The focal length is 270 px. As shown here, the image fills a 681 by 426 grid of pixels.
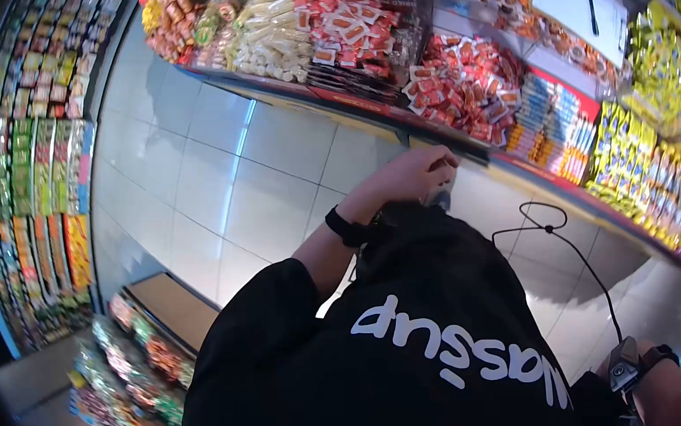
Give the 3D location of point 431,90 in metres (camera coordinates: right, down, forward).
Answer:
(0.230, -0.316, 0.617)

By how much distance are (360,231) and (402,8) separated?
0.574m

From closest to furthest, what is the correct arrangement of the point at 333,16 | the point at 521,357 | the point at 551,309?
the point at 521,357
the point at 333,16
the point at 551,309

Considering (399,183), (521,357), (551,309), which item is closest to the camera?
(521,357)

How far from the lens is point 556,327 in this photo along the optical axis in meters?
1.340

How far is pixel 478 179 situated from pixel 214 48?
1410mm

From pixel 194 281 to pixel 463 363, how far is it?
221.0cm

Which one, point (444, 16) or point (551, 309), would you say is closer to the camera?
point (444, 16)

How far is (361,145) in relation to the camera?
59.17 inches

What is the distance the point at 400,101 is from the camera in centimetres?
65.6

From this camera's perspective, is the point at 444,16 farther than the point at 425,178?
Yes

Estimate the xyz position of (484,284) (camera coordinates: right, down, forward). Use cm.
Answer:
(18.2, 9.5, 30.4)

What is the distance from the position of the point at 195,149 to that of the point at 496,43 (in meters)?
1.956

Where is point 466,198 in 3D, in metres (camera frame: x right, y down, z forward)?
(0.678, -0.075, 1.345)

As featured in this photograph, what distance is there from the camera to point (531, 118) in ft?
1.842

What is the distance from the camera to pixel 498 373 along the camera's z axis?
184 millimetres

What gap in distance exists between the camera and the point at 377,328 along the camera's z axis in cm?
22.9

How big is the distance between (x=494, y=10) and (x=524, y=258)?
4.649ft

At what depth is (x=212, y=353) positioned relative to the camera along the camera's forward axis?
231 millimetres

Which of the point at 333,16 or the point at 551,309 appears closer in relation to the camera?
the point at 333,16

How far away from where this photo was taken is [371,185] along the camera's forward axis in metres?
0.361

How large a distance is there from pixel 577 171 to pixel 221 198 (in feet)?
6.382

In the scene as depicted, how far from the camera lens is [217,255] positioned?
182.4 cm
